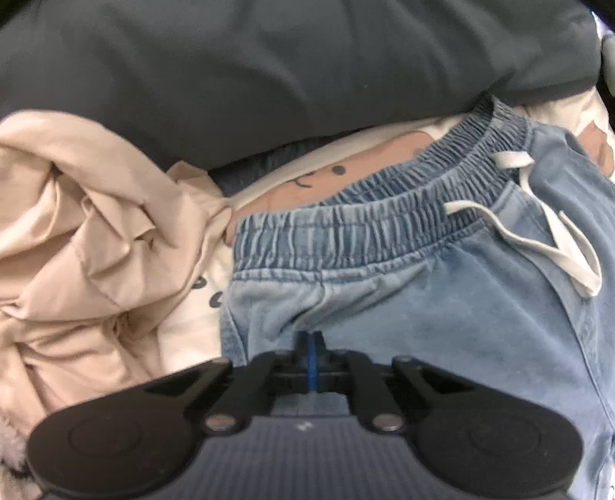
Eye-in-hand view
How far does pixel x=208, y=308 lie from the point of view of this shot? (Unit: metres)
The camera is 0.172 metres from pixel x=208, y=308.
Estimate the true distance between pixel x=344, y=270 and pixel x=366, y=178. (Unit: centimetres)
Straight line: 8.3 centimetres.
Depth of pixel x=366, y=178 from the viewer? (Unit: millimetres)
Roughly 199 millimetres from the viewpoint.
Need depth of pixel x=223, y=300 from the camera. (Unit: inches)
The camera is 6.7 inches from pixel x=223, y=300.
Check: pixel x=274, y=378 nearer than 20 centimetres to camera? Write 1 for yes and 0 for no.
1
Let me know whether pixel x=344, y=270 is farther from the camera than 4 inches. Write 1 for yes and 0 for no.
1
